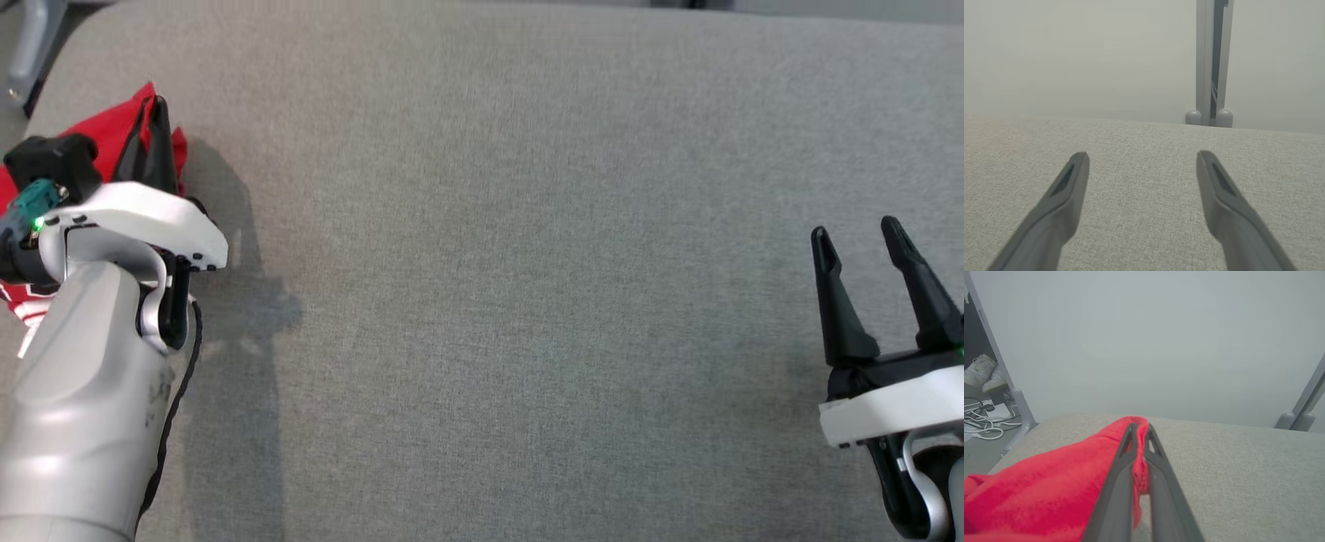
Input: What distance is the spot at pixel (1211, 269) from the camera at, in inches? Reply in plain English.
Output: Maybe 7.4 in.
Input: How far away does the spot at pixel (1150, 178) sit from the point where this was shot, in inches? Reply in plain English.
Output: 10.8 in, roughly.
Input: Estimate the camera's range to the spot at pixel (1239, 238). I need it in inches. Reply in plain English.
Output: The spot at pixel (1239, 238) sits about 2.8 in away.
